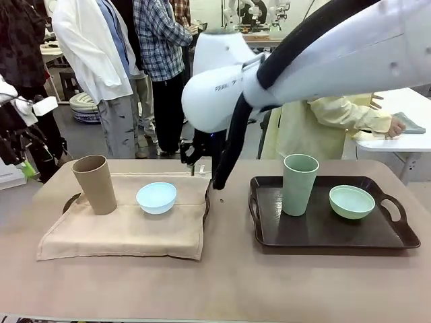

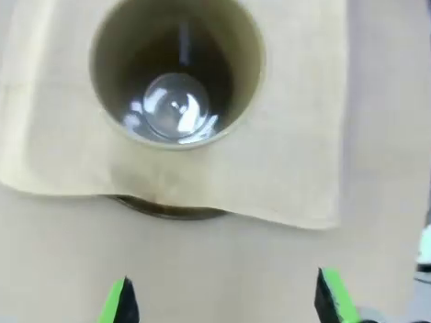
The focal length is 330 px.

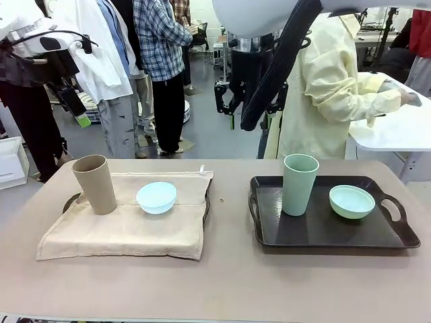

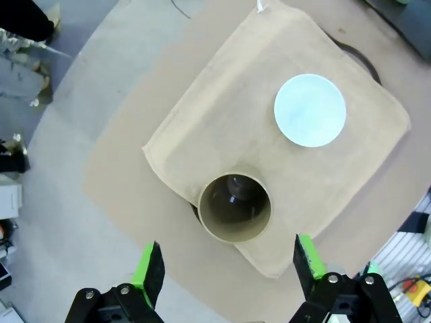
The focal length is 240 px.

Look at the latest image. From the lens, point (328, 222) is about 39.0 cm away.
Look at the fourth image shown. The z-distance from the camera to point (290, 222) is 41.4 cm.
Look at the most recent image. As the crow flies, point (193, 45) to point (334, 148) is 31.9 cm.
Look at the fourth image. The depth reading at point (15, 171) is 152.0 cm.
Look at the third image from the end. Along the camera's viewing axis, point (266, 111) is 31.4 cm out.
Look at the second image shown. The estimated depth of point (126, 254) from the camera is 30.6 cm.
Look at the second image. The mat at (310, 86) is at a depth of 31.3 cm.
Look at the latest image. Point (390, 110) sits 35.4 cm from the camera.
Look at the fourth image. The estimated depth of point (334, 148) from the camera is 39.2 cm.
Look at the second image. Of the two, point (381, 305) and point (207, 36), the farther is point (381, 305).
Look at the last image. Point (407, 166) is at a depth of 37.6 cm.
